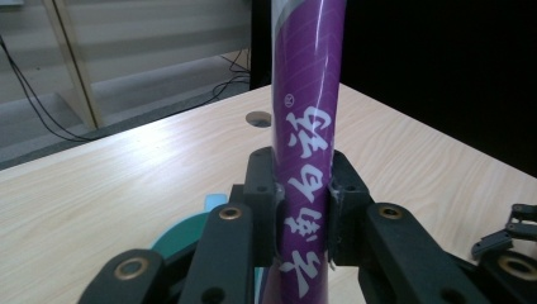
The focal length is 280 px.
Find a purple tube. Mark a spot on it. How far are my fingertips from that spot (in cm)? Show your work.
Where the fingertips would meet: pixel (293, 167), depth ≈ 11.2 cm
Purple tube: pixel (307, 19), depth ≈ 7.4 cm
Ahead = object depth − fingertip depth = 7.4 − 11.2 = -3.8 cm
Right of the fingertips ≈ 0.0 cm
Down from the fingertips ≈ -4.3 cm
Total distance = √(ahead² + right² + down²) = √((-3.8)² + 0.0² + (-4.3)²) = 5.7 cm
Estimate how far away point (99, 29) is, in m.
1.14
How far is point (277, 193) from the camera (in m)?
0.08
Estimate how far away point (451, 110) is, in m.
0.76
